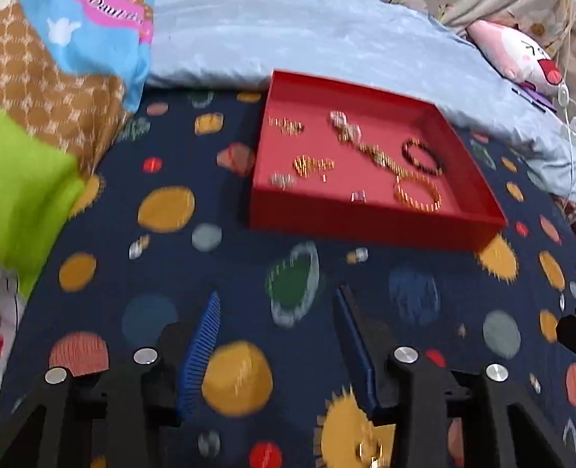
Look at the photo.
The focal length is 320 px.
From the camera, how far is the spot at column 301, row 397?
18.4 cm
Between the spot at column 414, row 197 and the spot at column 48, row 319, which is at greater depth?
the spot at column 414, row 197
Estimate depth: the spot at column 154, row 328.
19.5 cm
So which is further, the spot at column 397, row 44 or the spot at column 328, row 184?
the spot at column 397, row 44
